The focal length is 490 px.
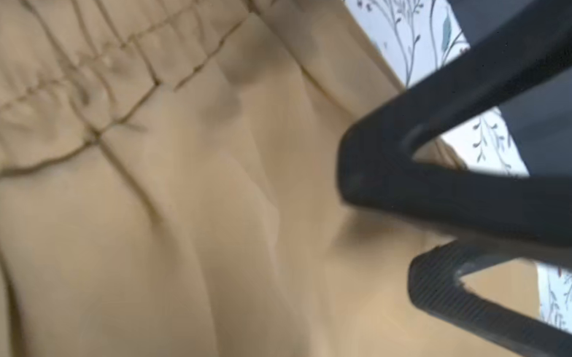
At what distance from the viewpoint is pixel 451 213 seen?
0.09 m

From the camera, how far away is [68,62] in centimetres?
10.5

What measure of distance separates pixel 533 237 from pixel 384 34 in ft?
0.65

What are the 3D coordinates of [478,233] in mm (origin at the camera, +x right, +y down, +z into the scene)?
(32, 9, 82)

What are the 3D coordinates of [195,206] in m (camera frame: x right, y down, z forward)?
(-0.022, 0.007, 0.122)

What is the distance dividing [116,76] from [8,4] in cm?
2.3

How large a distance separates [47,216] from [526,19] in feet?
0.31

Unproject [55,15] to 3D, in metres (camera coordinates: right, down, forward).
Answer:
(-0.046, -0.029, 0.104)

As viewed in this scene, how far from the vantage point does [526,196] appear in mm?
78

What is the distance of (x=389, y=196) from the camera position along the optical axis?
0.09 meters

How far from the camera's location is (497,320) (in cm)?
13.7

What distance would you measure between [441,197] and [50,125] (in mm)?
76

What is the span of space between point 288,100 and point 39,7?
0.230 ft

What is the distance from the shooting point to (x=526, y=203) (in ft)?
0.26

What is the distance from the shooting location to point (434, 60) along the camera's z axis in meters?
0.29

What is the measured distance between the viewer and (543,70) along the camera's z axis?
0.09 m

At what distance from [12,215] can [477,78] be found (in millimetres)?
88

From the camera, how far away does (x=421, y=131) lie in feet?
0.32
